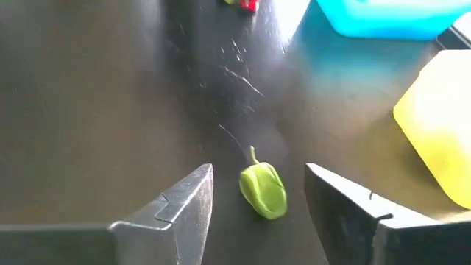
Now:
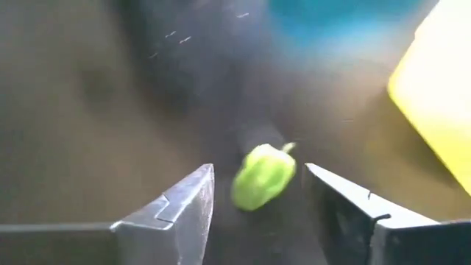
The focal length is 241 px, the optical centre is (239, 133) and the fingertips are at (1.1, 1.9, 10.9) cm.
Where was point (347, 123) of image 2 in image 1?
[350, 139]
